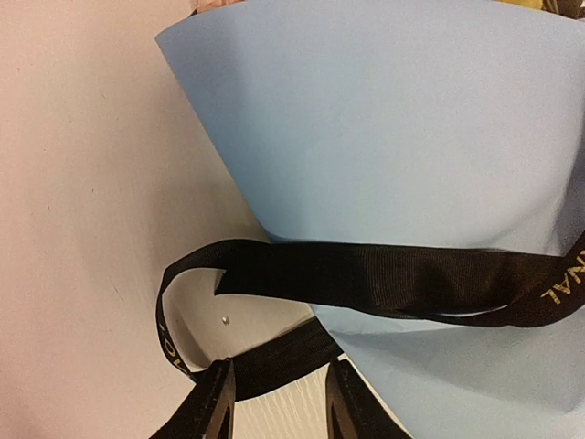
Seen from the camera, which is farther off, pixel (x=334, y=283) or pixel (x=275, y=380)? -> pixel (x=275, y=380)
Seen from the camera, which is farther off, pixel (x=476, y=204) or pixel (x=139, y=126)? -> pixel (x=139, y=126)
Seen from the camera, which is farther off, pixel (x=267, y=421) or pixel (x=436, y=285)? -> pixel (x=267, y=421)
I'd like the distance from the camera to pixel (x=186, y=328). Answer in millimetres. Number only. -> 149
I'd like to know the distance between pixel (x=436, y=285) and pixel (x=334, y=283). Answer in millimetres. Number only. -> 42
